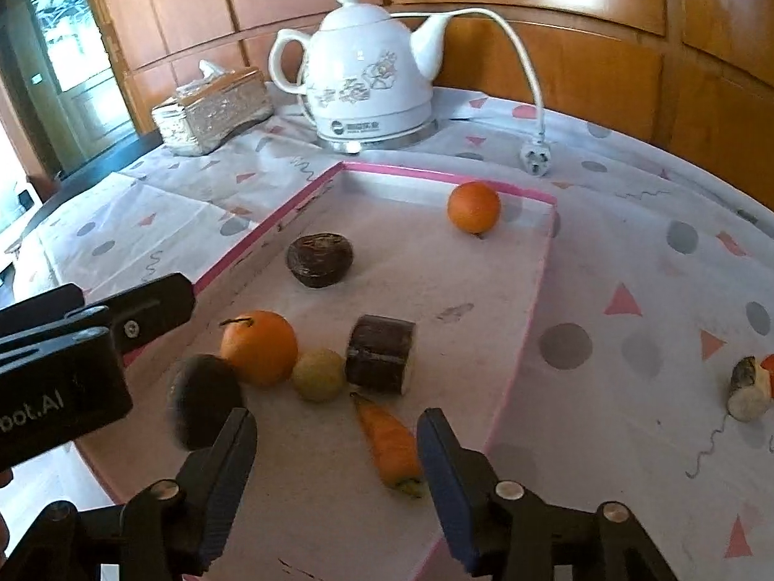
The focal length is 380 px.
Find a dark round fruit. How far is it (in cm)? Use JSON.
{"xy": [318, 260], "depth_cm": 23.6}
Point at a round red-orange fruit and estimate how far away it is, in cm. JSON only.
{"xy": [473, 204], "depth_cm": 24.0}
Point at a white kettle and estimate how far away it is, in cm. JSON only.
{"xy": [366, 73], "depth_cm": 33.8}
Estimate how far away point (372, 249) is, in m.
0.268
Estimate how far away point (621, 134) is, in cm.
29.7
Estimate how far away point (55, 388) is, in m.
0.062
